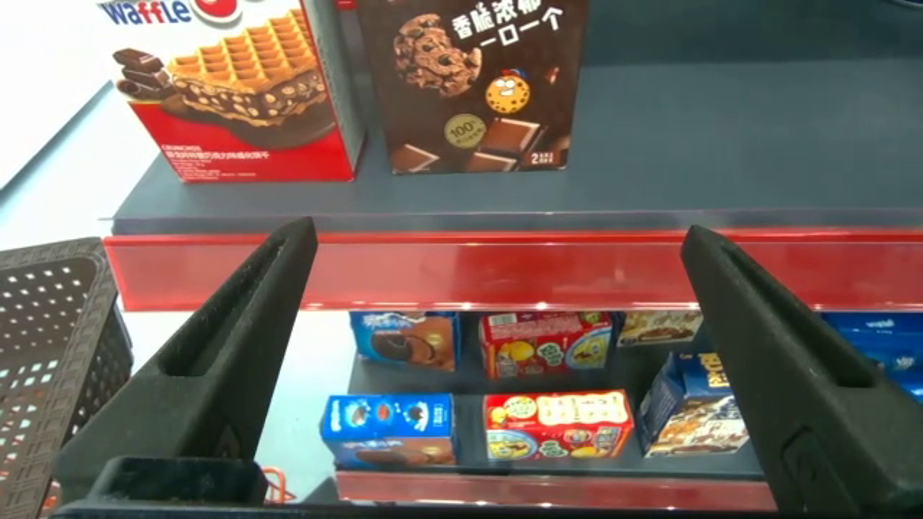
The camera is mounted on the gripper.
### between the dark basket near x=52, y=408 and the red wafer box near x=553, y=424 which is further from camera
It would be the red wafer box.

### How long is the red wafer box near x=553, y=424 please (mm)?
I make the red wafer box near x=553, y=424 about 138 mm.

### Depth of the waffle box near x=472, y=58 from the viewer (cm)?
That's 19 cm.

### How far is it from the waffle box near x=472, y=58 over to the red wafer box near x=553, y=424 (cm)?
Around 36 cm, point to point.

